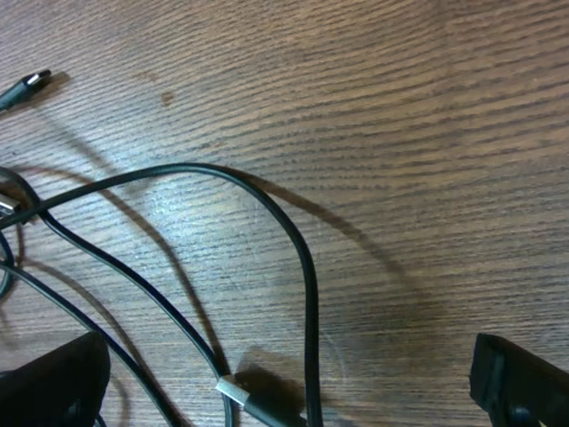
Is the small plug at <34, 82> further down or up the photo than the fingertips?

Up.

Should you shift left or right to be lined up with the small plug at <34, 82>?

Left.

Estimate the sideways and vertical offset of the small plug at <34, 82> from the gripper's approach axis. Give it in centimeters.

Left: 10.8cm and up: 5.5cm.

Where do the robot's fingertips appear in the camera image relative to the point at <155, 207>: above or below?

Below.

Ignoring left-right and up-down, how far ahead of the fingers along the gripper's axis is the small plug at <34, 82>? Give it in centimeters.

Approximately 9.2cm.

